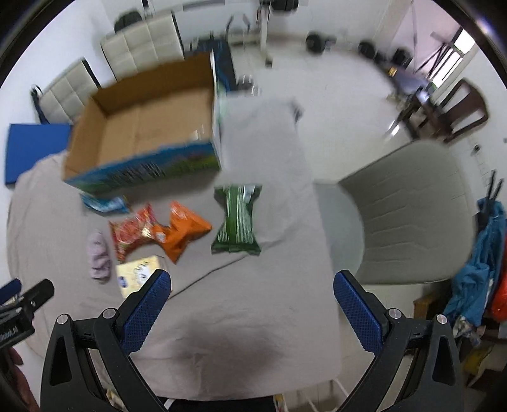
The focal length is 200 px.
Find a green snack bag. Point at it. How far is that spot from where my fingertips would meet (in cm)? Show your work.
Where the fingertips would meet: pixel (253, 269), depth ≈ 12.9 cm
Green snack bag: pixel (234, 236), depth ≈ 30.8 cm
Ahead = object depth − fingertip depth = 30.8 − 12.9 = 17.9 cm
Right of the fingertips ≈ -2.8 cm
Down from the fingertips ≈ -0.3 cm
Straight-line distance = √(ahead² + right² + down²) = √(17.9² + (-2.8)² + (-0.3)²) = 18.1 cm
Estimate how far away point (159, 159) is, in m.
0.294
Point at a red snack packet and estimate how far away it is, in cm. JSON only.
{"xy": [132, 232], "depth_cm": 31.2}
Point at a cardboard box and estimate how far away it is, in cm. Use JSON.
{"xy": [150, 126], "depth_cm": 38.1}
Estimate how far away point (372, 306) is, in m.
0.076
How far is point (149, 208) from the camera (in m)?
0.331
